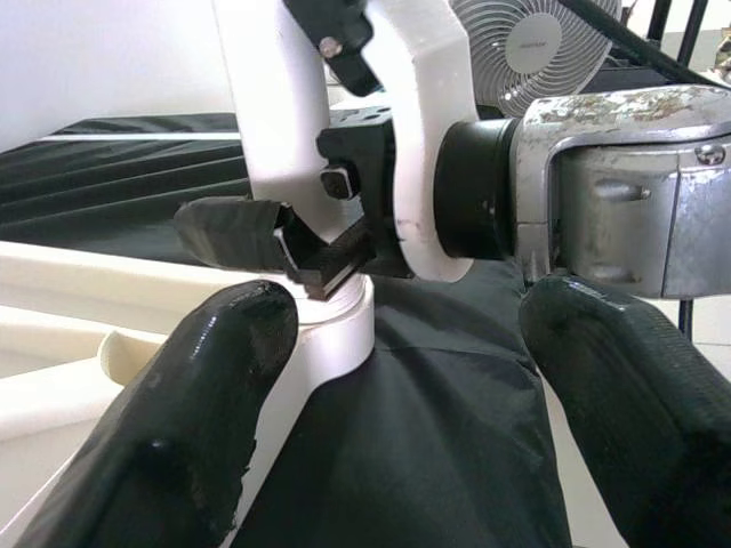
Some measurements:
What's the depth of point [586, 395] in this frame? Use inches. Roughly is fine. About 3 in
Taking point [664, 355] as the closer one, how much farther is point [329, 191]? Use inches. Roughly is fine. About 3 in
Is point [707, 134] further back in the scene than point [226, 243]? No
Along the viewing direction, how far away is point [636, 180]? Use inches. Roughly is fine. About 4 in
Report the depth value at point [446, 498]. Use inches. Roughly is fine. About 7 in
